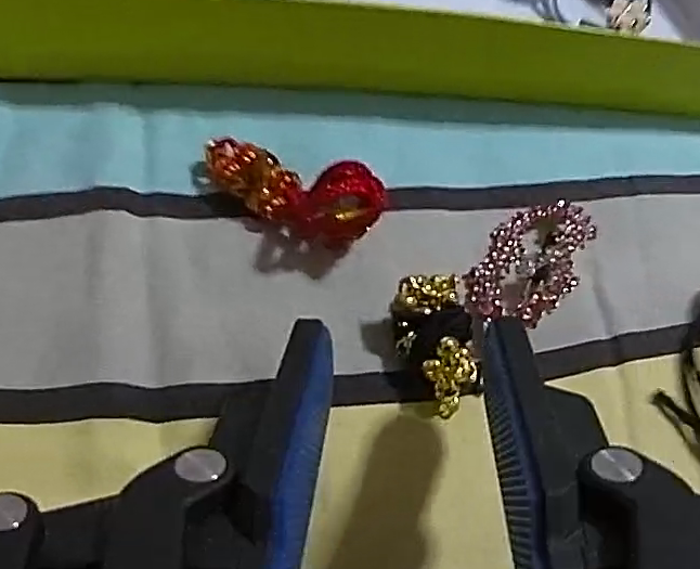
For this image, determine the depth of the gold clip located at (442, 348). Answer in a sentence.
Its depth is about 140 mm.
For this image, determine the depth of the point at (85, 76). Answer in a sentence.
Its depth is about 175 mm.
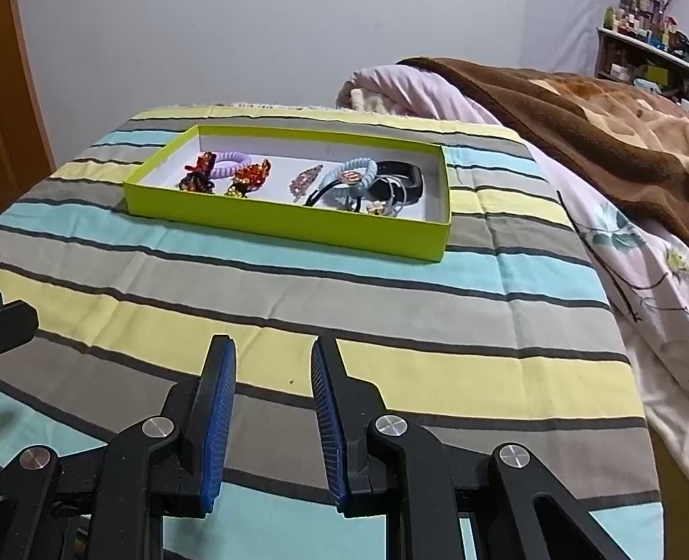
For this image, determine the depth of the lime-green box located at (274, 226). Answer in a sentence.
Its depth is about 314 mm.
For this image, determine the depth of the point at (236, 556). Answer in a sentence.
Its depth is about 144 mm.
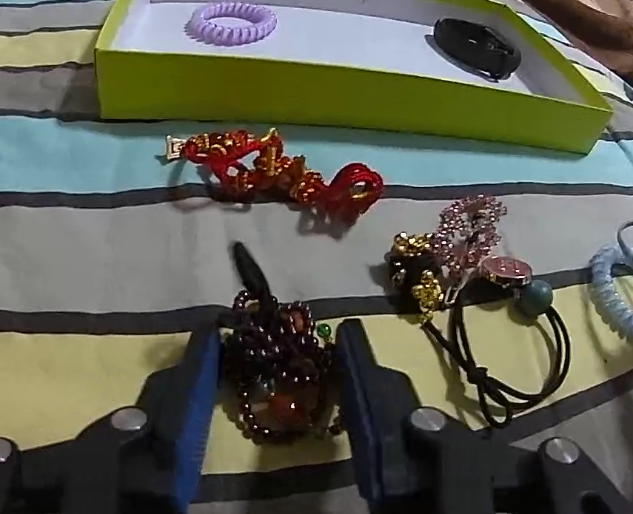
For this image, determine the depth of the point at (506, 291). Answer in a sentence.
Its depth is about 164 mm.
For this image, determine the depth of the point at (409, 332). Answer in a sentence.
Its depth is about 145 mm.
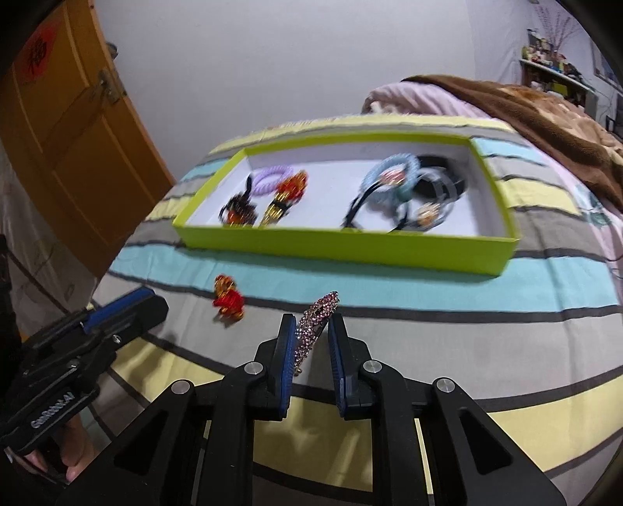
For this image, determine the depth of the lime-green tray located at (351, 249). Answer in a sentence.
Its depth is about 150 mm.
For this image, determine the depth of the point at (472, 267). Answer in a sentence.
Its depth is about 126 mm.
